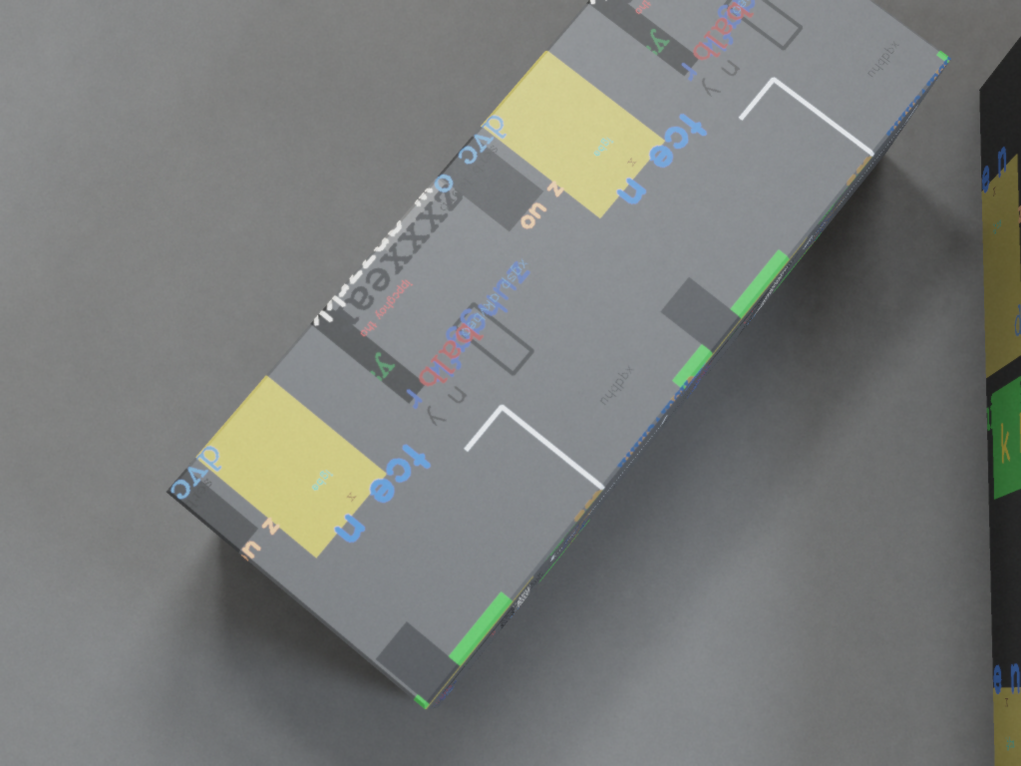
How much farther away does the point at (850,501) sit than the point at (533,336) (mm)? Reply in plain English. It's 62 mm farther away.
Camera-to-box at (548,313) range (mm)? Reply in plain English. I'd estimate 369 mm.
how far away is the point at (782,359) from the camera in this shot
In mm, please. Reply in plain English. About 437 mm.
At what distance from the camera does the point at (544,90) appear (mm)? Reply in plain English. Close to 379 mm.
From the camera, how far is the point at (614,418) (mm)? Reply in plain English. It's 364 mm away.
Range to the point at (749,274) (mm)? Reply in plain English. It's roughly 371 mm from the lens.
